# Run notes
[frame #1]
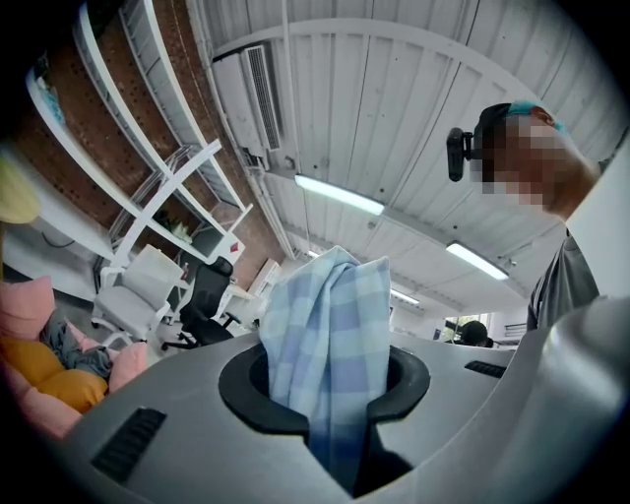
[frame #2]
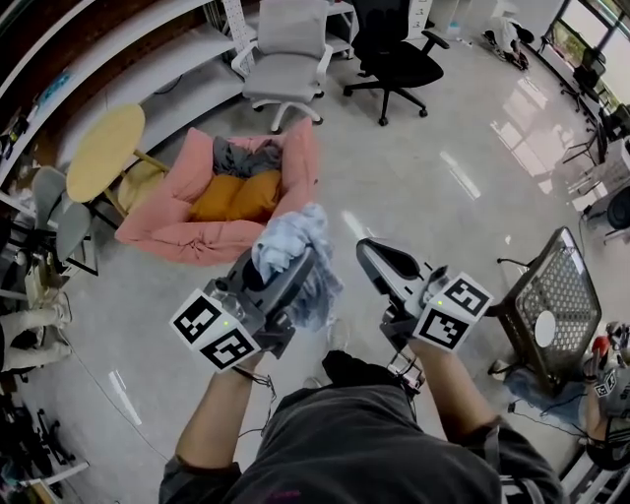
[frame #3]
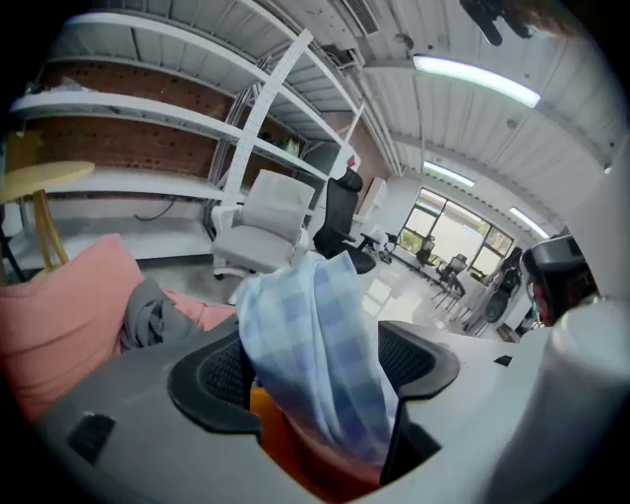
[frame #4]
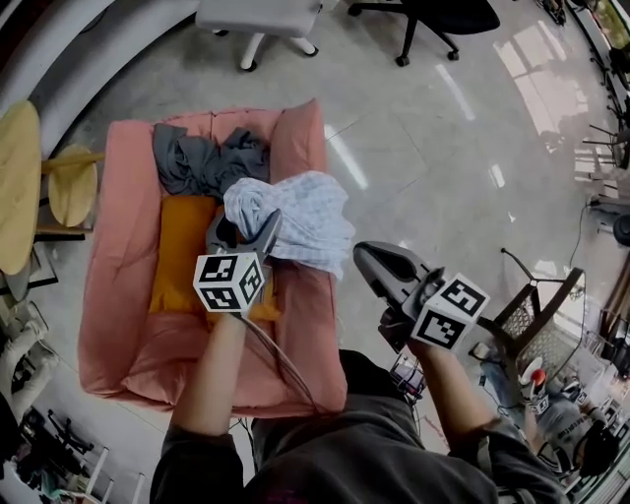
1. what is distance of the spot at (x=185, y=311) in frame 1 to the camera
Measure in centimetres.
116 cm.
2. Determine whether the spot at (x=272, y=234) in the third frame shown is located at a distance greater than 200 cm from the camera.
No.
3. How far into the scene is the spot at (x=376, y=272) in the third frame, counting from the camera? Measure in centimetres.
304 cm.
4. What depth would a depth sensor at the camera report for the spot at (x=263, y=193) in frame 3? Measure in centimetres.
107 cm.
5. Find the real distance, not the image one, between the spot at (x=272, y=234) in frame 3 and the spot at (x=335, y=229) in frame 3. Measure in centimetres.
51 cm.
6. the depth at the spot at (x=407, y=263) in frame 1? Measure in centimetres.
311 cm.
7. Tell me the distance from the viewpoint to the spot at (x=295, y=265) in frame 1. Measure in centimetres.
598 cm.
